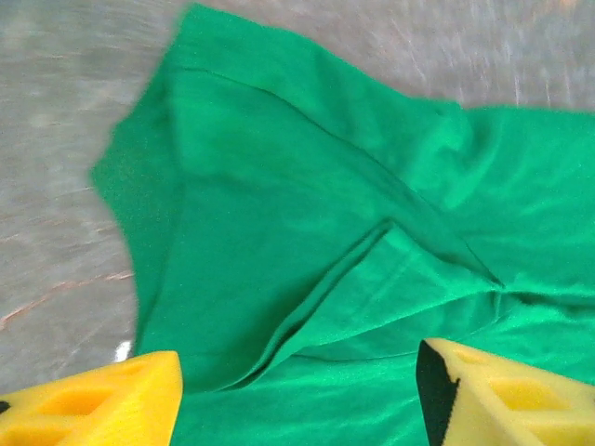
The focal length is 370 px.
1. Who's closer to the camera, point (59, 410) or point (390, 372)?
point (59, 410)
2. How distant is point (167, 367) from point (59, 410) (cm)? Number only.
2.4
3. depth of point (572, 17)
Answer in cm. Number only.
22.1
4. Which is farther from the spot the photo was taken from, point (167, 367) or point (472, 203)?
point (472, 203)
5. What's the distance to point (276, 53) from the camera position (cm)? Number only.
18.7
6. Point (99, 213) — depth (cm)? Number only.
18.8
7. If you measured straight from point (99, 213) to point (390, 372) with a ruler, what would you get (cm)? Number only.
18.7
8. Checking: how far is point (572, 17) from point (276, 53) (cm)? Number only.
18.5
